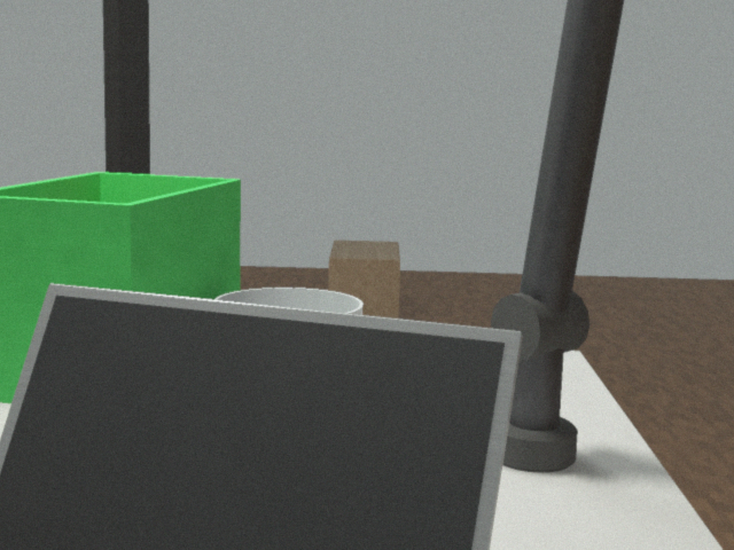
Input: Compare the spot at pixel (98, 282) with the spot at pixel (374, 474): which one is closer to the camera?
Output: the spot at pixel (374, 474)
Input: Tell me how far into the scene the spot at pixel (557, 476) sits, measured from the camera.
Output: 97.9 centimetres
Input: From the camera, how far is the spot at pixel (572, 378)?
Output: 130.0 centimetres
